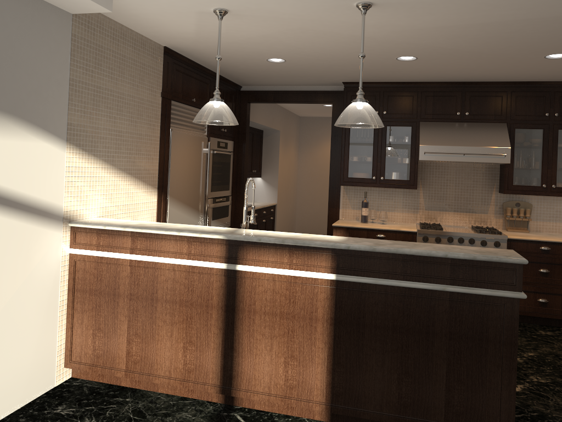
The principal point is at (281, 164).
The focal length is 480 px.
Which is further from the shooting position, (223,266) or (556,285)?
(556,285)

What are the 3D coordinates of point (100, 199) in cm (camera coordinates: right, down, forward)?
(-135, 25, 363)

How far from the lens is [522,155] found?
5368 mm

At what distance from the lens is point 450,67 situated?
4839 mm

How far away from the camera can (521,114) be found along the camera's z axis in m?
5.38

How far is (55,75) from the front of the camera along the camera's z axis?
3.11 meters

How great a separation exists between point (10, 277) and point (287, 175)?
6480 mm

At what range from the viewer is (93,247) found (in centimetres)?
326

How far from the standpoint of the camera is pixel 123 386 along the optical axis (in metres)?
3.27

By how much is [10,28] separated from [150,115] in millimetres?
1612

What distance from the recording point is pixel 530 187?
17.5 ft

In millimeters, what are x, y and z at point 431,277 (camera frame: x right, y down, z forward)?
(845, 631, 2719)

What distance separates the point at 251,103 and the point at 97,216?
3582 mm

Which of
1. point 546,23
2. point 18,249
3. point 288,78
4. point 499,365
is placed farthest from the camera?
point 288,78

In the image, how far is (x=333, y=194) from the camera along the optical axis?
20.3 feet

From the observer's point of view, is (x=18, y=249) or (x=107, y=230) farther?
(x=107, y=230)

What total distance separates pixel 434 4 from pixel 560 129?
3.10m

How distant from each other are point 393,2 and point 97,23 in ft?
6.84

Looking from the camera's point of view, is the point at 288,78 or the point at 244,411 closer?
the point at 244,411

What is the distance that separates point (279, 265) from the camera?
2936 mm

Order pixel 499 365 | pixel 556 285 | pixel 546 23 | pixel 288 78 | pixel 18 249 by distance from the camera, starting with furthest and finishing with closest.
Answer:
1. pixel 288 78
2. pixel 556 285
3. pixel 546 23
4. pixel 18 249
5. pixel 499 365

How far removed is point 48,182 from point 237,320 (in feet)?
4.87

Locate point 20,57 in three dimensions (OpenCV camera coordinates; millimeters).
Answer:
(-1522, -626, 2832)
